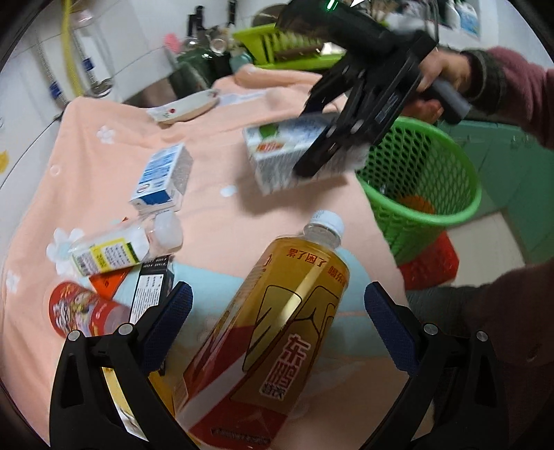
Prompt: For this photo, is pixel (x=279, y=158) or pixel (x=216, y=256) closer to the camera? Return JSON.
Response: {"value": "pixel (x=279, y=158)"}

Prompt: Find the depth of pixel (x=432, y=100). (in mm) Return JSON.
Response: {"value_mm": 142}

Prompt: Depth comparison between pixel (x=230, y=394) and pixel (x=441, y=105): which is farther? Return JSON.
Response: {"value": "pixel (x=441, y=105)"}

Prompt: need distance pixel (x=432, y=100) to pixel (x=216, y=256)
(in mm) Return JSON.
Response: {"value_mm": 272}

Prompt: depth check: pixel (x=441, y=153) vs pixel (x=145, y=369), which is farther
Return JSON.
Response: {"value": "pixel (x=441, y=153)"}

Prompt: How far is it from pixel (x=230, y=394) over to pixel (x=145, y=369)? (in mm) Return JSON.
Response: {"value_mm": 46}

